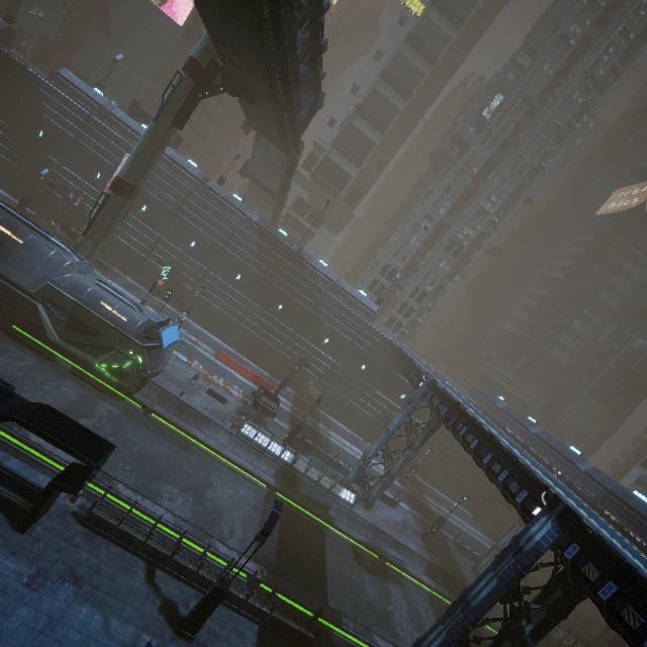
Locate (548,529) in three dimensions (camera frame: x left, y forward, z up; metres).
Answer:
(-8.21, 11.81, -7.51)

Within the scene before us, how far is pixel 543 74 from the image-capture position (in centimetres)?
4638

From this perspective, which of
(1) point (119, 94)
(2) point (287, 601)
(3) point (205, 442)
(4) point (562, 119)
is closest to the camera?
(2) point (287, 601)

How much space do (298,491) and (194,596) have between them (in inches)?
468

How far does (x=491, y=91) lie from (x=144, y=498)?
63.5m

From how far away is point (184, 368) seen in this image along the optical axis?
2716 centimetres

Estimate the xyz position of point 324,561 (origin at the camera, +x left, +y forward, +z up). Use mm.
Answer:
(-32, 20438, -15041)

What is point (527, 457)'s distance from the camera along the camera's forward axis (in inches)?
635

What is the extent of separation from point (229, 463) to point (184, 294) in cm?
2138

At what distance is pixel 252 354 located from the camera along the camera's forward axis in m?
38.0

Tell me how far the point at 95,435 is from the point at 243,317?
25793 millimetres

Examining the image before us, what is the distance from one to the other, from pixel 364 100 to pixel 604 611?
57735mm

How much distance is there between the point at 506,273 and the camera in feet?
209

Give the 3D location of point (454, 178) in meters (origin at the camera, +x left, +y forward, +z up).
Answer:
(-19.63, 48.50, 21.75)

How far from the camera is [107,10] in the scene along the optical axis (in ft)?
134

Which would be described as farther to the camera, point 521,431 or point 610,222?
point 610,222

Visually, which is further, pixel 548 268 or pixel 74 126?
pixel 548 268

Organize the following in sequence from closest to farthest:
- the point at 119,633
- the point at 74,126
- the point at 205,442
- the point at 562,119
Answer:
the point at 119,633 → the point at 205,442 → the point at 74,126 → the point at 562,119

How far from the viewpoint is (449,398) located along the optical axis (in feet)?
69.9

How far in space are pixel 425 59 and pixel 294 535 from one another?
6179cm

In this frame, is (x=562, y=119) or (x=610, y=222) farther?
(x=610, y=222)

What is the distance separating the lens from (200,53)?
810 inches

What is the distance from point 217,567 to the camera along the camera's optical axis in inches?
614
